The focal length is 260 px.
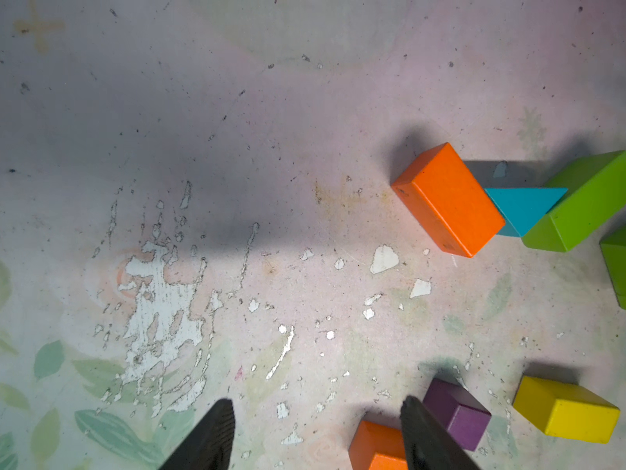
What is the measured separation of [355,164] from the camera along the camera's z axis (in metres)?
0.17

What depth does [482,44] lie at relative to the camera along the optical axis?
0.551 ft

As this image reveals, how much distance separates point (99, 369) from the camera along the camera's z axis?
0.17 meters

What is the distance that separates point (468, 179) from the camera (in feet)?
0.48

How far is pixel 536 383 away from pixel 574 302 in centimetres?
6.6

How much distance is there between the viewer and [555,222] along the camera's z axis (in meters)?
0.16

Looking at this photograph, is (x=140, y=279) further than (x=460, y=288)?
No

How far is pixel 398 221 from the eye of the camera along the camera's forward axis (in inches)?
6.94

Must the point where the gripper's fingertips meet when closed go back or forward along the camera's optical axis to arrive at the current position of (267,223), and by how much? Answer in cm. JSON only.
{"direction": "forward", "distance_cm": 7.4}

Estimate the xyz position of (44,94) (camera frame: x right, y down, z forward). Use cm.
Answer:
(-14.4, -7.1, 14.8)

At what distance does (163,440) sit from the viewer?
17.8 cm

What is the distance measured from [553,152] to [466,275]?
0.10 meters

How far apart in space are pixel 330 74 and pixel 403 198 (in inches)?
3.30

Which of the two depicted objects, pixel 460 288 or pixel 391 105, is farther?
pixel 460 288

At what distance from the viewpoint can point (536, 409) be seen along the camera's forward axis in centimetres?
18.7

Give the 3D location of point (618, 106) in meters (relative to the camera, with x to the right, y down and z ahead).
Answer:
(0.215, -0.085, 0.182)

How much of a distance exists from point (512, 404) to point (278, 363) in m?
0.19

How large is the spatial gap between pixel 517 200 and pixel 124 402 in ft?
0.90

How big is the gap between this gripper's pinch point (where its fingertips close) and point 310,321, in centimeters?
8.5

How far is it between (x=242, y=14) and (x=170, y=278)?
0.494ft

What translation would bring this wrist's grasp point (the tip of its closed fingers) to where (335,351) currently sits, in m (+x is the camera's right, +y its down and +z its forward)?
(0.014, 0.024, 0.090)

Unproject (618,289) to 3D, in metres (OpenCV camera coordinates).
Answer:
(0.240, 0.040, 0.199)

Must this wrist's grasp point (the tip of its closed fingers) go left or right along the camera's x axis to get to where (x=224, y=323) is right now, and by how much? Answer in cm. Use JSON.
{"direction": "left", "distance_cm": 6.0}

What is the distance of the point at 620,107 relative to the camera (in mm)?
183
